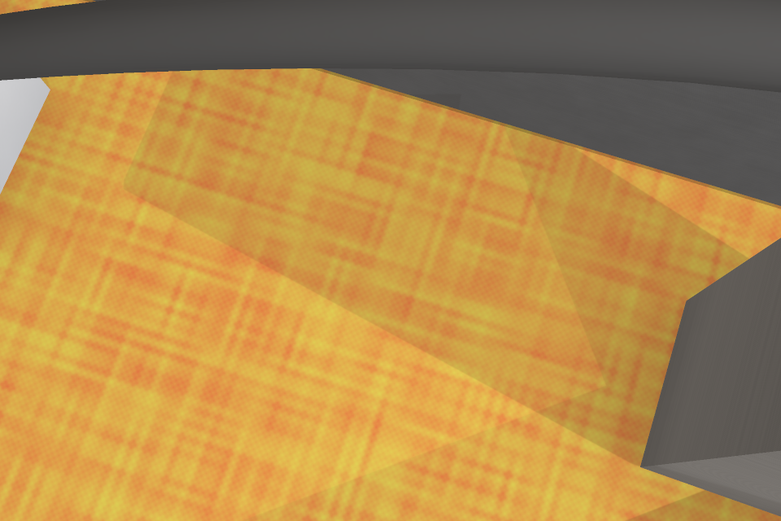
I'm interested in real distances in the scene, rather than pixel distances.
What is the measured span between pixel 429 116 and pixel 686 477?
15.0 cm

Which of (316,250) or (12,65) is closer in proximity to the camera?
(12,65)

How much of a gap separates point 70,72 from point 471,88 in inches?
20.27

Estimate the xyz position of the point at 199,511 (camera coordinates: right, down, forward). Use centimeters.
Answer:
(-6.2, 8.1, 29.7)

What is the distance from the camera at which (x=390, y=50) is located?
140 mm

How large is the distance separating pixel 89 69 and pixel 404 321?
161 millimetres

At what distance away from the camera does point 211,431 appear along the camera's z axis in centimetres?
30.4

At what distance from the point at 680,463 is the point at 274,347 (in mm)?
135

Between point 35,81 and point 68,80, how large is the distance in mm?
17

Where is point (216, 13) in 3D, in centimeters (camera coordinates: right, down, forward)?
(-2.9, -4.1, 15.2)

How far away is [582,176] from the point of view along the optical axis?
325 mm

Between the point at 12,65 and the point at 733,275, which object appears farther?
the point at 733,275

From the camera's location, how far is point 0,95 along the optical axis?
0.302 meters

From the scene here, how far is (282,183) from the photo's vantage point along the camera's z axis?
1.066 feet

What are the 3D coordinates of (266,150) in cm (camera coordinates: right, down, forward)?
(-4.4, -3.9, 32.8)

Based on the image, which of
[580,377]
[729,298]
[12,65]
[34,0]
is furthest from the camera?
[34,0]

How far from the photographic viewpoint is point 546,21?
0.127 metres

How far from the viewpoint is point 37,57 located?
0.587 ft

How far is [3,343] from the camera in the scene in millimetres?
311

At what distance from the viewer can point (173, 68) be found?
165mm

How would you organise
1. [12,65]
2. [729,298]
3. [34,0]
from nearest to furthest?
[12,65] < [729,298] < [34,0]

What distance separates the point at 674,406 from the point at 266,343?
0.438ft

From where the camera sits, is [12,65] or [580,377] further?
[580,377]
